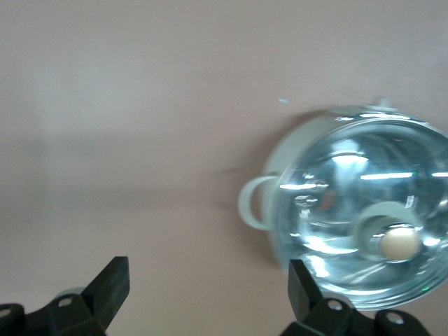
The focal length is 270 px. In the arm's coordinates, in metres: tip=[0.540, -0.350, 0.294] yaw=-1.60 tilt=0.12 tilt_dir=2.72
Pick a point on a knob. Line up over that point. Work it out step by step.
Knob: at (399, 243)
Where the gripper would land: (228, 173)
Error right in the picture ~ 0.179 m
Error up in the picture ~ -0.036 m
Picture right, in the arm's axes = (cos(yaw), sin(yaw)) = (cos(-1.60), sin(-1.60)) = (-0.029, -1.000)
Picture up, in the arm's axes = (-sin(yaw), cos(yaw)) = (1.000, -0.029)
Move = error right * picture right + error up * picture up = 0.179 * (-0.029, -1.000) + (-0.036) * (1.000, -0.029) = (-0.041, -0.178) m
Goal = tip + move = (0.540, -0.350) + (-0.041, -0.178) = (0.499, -0.528) m
Length of the move = sqrt((-0.041)**2 + (-0.178)**2) = 0.183 m
Lined up already (within 0.02 m)? 0.183 >= 0.02, so no
